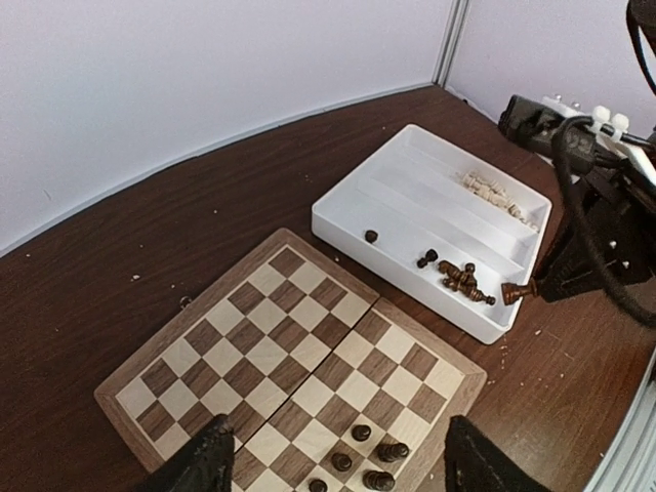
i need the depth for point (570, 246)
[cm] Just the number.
18
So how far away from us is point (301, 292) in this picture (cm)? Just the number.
36
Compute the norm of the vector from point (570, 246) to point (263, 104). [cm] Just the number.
54
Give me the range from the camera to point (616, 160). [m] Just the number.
0.16
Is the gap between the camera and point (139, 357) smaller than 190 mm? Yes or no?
no
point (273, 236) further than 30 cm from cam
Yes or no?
yes
